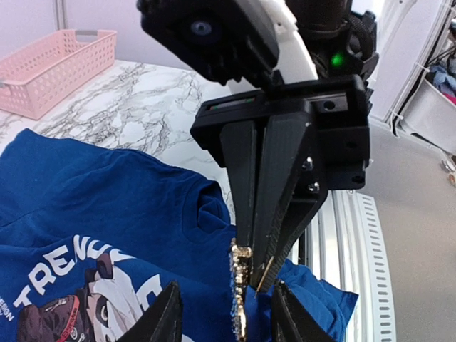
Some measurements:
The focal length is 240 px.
If the T-shirt at (103, 226) were pushed to the left in the image, would it end up nearer the photo's centre? -> no
Trimming one side off the image so that the T-shirt at (103, 226) stays in, which side goes, the left or right? -> right
Should a planner that only sees the right half of the picture be able to grasp the pink basket at (45, 71)? -> no
